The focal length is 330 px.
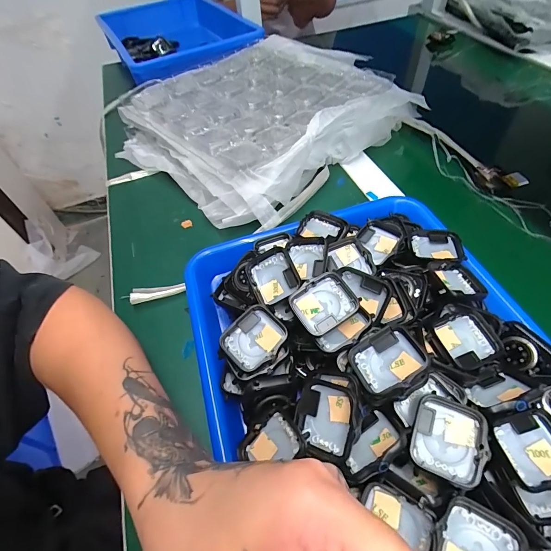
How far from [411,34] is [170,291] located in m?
0.863

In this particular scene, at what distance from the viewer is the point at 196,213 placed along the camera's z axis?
39.2 cm

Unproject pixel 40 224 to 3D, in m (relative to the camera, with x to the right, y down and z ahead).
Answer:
(-0.879, -0.192, 1.241)

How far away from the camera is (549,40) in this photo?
566 mm

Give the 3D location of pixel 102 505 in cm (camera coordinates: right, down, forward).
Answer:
(-18.2, 24.2, 34.9)

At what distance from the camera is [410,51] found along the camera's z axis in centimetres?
80.4

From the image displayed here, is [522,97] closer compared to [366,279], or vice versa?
[366,279]

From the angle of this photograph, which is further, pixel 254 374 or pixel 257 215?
pixel 257 215

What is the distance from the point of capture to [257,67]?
0.515 meters

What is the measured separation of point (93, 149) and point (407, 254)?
1.377 metres

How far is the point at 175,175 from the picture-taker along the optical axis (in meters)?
0.420

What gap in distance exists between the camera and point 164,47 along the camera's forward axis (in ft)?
2.503

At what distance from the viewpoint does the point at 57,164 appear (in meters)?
1.345

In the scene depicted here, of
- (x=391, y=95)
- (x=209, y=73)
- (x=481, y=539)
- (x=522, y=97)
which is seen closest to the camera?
(x=481, y=539)

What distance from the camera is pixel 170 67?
0.598 metres

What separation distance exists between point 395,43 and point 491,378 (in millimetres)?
860

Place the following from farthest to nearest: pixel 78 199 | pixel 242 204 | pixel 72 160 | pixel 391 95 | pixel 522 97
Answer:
pixel 78 199 > pixel 72 160 > pixel 522 97 > pixel 391 95 > pixel 242 204

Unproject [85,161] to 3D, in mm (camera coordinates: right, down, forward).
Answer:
(-770, -462, 1342)

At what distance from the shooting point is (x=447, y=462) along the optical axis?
0.189 metres

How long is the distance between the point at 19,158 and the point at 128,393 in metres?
1.528

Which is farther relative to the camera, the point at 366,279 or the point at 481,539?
the point at 366,279

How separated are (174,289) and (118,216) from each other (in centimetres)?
18.1

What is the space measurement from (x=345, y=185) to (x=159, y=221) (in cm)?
23.5
